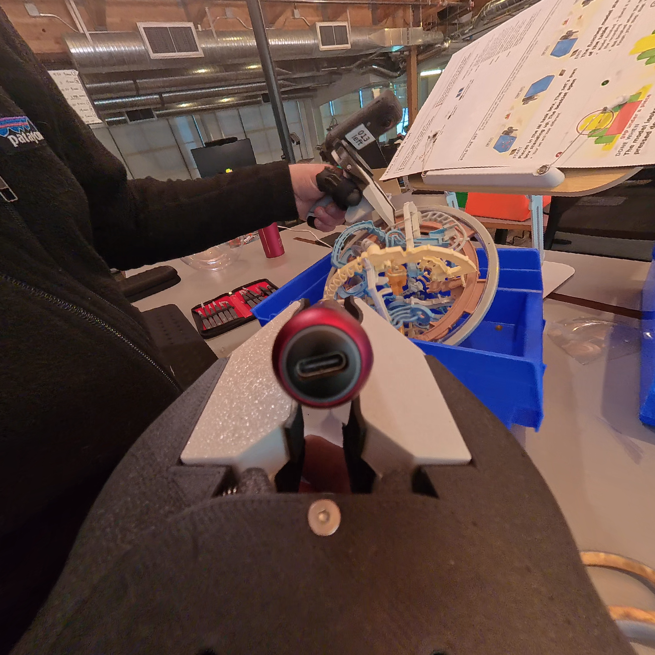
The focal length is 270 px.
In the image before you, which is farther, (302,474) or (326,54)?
(326,54)

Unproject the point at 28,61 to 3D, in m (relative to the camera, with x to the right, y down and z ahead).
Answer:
(-0.262, -0.233, 0.241)

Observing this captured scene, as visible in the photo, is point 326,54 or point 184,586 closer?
point 184,586

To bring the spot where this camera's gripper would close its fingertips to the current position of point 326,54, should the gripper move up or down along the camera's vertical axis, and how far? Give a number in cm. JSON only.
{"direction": "up", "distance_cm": 480.5}

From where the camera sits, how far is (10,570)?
6.70 inches

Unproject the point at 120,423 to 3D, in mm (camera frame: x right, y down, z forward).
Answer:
(-171, 79, 226)

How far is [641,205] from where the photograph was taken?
3.570 ft

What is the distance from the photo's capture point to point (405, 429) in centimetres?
6.9

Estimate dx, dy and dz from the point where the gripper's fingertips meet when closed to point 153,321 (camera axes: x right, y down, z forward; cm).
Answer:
(-36.1, 0.2, 41.7)

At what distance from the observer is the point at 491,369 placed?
0.656ft

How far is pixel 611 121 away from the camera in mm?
295

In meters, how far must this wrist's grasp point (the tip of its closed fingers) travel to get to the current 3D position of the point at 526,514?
0.118

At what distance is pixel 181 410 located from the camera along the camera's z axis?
0.073 metres

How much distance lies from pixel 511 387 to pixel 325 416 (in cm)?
18.2

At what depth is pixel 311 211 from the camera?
0.447 metres

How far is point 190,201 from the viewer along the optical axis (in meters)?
0.405

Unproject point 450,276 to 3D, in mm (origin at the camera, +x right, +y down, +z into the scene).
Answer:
(115, -48, 258)

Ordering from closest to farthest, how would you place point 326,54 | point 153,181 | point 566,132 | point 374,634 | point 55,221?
1. point 374,634
2. point 55,221
3. point 566,132
4. point 153,181
5. point 326,54

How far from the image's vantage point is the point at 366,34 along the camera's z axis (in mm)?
4970

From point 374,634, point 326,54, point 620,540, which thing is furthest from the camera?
point 326,54

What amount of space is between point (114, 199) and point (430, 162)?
0.478m

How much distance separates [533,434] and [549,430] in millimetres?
14

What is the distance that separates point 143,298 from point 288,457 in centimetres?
85.1

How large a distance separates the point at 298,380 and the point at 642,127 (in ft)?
1.436

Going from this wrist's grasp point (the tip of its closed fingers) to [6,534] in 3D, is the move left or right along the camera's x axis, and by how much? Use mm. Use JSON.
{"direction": "left", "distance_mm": 195}

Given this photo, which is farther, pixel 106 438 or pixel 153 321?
pixel 153 321

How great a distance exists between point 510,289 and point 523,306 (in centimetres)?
2.6
